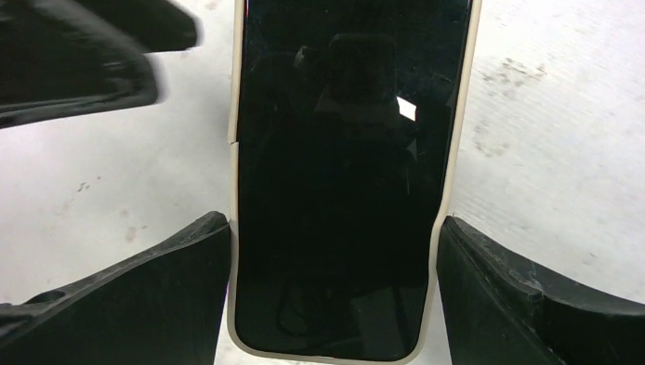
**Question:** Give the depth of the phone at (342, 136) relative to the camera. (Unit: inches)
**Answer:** approx. 5.2 in

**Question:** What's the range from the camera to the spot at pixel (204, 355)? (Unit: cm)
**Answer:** approx. 11.6 cm

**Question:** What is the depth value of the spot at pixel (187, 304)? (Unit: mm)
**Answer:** approx. 103 mm

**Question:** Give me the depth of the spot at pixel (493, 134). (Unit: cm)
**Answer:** approx. 24.8 cm

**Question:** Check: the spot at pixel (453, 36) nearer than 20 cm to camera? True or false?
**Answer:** true

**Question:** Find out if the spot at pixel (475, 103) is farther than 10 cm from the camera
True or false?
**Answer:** true

